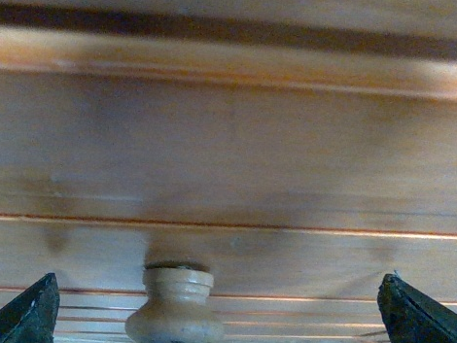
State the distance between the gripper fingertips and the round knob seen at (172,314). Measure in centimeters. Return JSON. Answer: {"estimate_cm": 1.4}
